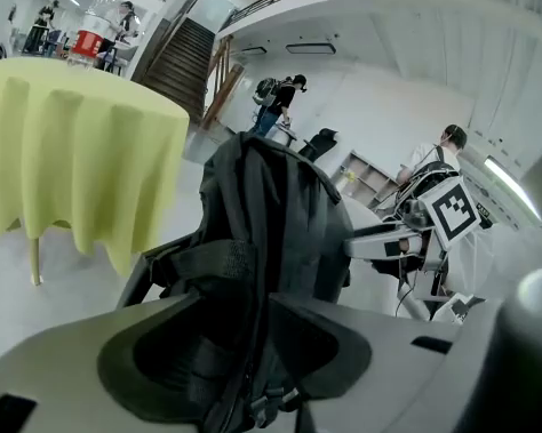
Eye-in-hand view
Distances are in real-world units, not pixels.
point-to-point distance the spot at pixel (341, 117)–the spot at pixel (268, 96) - 1.05 m
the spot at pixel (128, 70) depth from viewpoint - 1.34 m
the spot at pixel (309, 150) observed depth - 2.15 m
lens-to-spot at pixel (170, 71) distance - 2.15 m
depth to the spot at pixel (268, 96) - 1.99 m
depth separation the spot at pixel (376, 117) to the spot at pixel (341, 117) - 0.30 m
